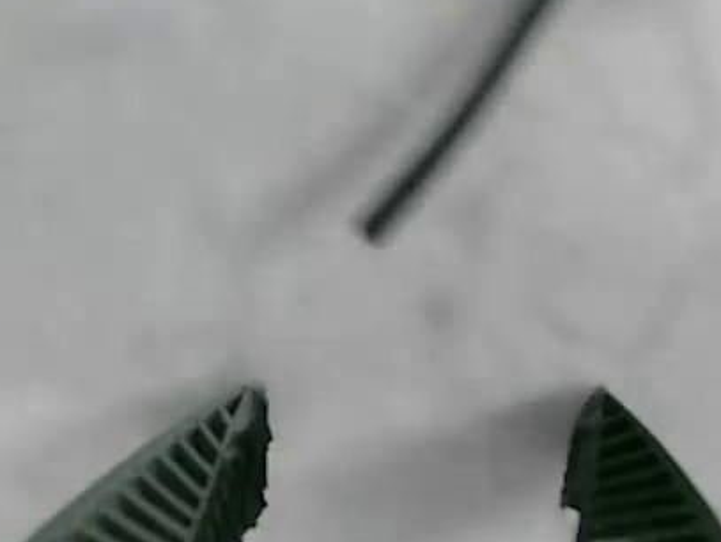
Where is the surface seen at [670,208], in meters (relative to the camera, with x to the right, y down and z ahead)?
(0.046, -0.009, 0.123)

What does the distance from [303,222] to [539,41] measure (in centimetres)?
4.3

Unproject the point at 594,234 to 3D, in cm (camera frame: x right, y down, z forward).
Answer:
(3.6, -0.6, 12.5)

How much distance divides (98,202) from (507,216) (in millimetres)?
63

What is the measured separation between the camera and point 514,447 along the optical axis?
13.2 centimetres

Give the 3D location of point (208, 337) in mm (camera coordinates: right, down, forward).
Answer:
(-24, 11, 126)

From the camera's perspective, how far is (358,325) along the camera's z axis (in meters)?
0.13

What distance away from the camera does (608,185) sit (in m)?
0.12

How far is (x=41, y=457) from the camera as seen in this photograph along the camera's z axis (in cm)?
13.0

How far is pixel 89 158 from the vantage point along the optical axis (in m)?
0.12

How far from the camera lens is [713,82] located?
119 mm

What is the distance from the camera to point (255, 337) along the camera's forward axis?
127mm

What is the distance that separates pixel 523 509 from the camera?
134 millimetres

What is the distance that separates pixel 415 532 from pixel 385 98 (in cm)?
7.1

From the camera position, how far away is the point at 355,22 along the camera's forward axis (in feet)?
0.38

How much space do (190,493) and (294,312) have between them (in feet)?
0.11

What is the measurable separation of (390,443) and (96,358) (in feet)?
0.16

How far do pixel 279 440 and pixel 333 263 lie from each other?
31 mm
